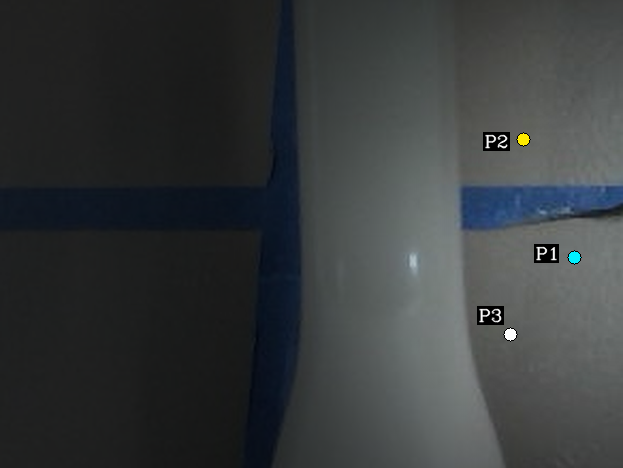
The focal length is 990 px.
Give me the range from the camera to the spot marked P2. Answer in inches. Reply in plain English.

The spot marked P2 is at a depth of 8.1 inches.

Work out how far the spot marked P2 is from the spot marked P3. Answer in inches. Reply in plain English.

The vector from the spot marked P2 to the spot marked P3 has a length of 1.7 inches.

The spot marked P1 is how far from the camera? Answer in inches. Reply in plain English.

The z-distance from the camera to the spot marked P1 is 7.6 inches.

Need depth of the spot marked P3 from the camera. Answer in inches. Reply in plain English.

The depth of the spot marked P3 is 7.4 inches.

